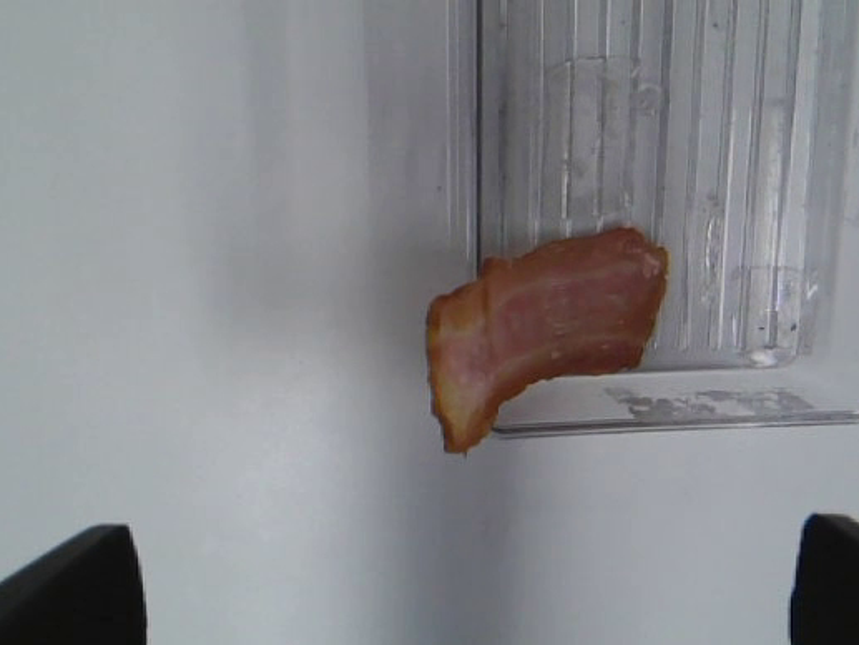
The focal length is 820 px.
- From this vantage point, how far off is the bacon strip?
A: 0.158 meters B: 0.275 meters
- B: 0.275 meters
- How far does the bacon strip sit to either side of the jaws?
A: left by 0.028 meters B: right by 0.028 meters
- B: right by 0.028 meters
